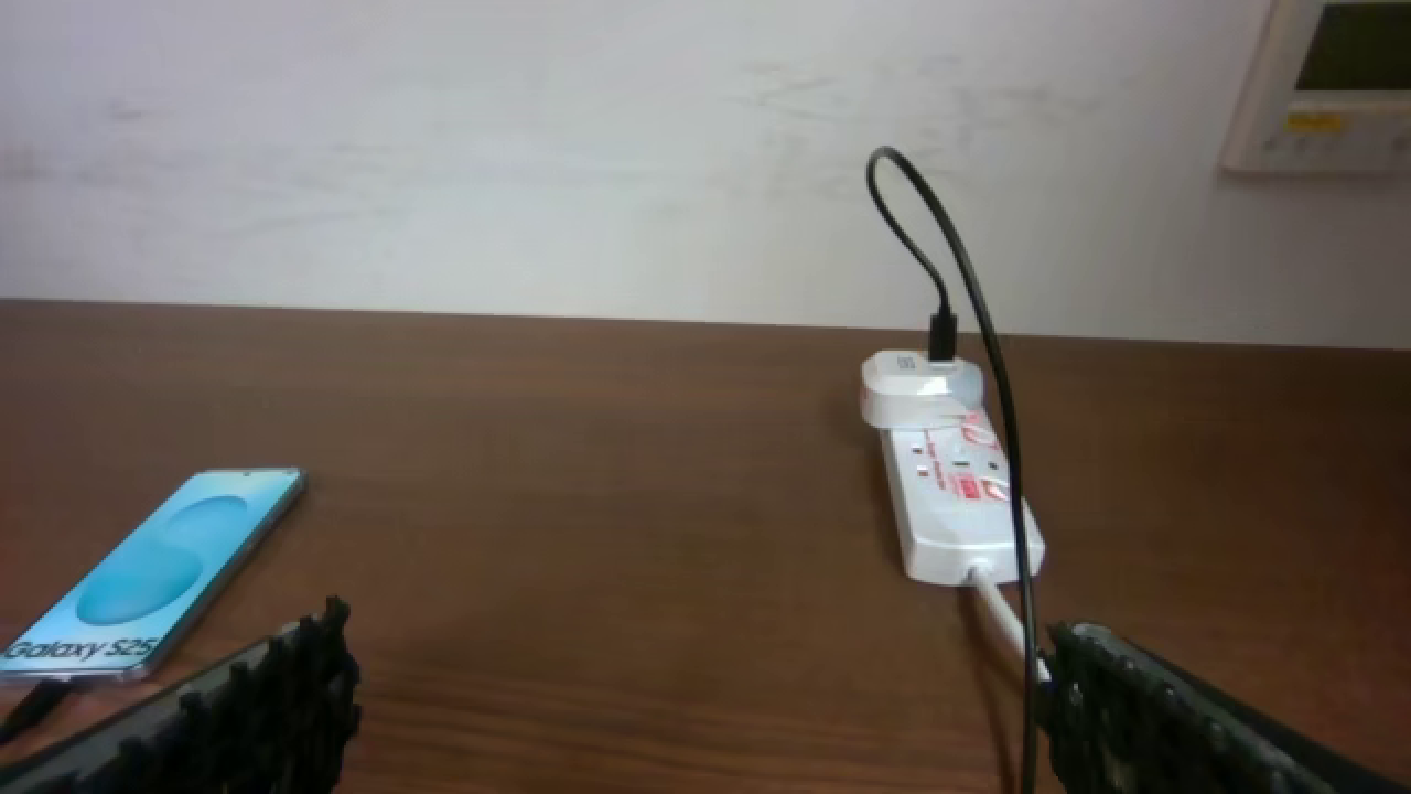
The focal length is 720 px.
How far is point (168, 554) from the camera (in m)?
0.358
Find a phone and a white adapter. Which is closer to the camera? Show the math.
Phone: at (115, 625), depth ≈ 31.6 cm
White adapter: at (949, 466), depth ≈ 38.9 cm
Comparison: 31.6 < 38.9
Closer to the camera: phone
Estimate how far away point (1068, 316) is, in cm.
59.3
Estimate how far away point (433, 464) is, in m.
0.442
